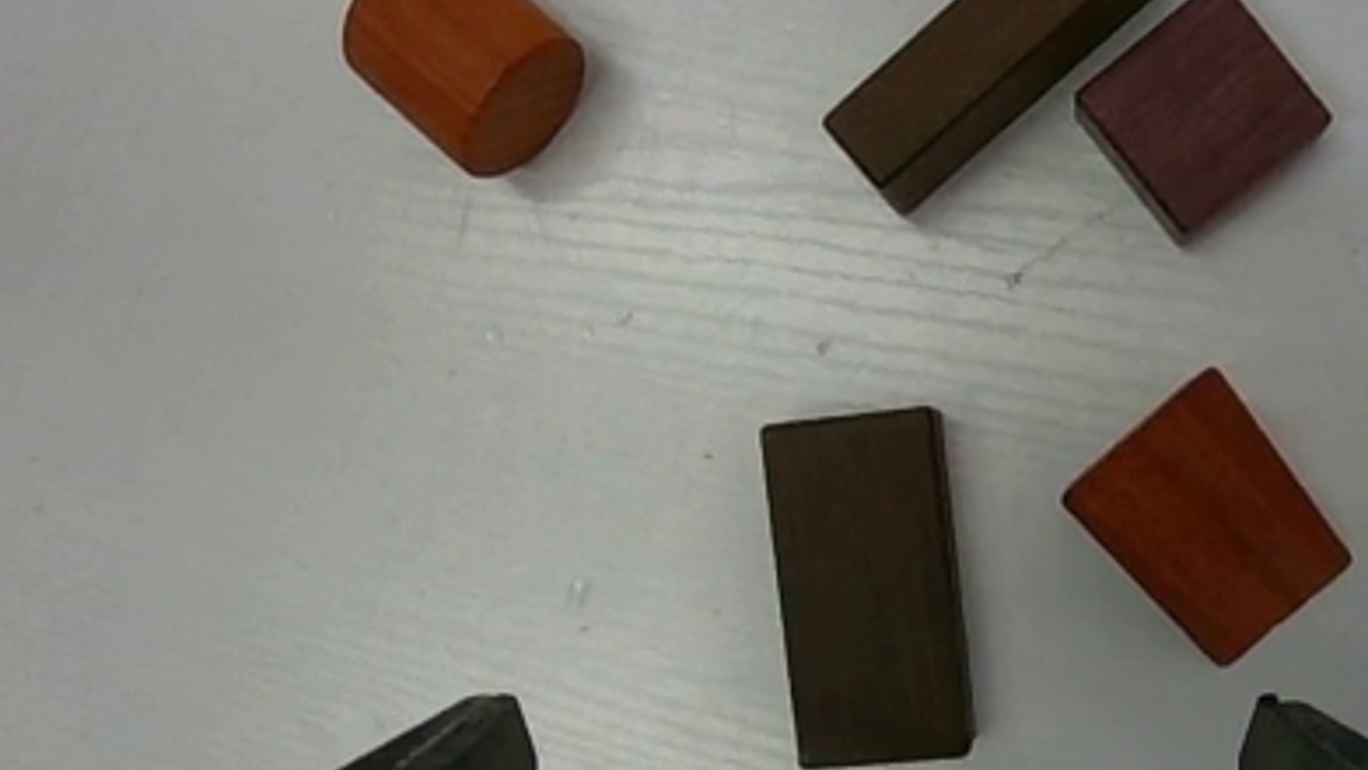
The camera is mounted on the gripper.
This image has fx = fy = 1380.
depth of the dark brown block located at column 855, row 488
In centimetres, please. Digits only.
23.0
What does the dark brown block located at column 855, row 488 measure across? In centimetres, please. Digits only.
2.9
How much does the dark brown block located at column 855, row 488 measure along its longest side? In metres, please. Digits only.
0.058
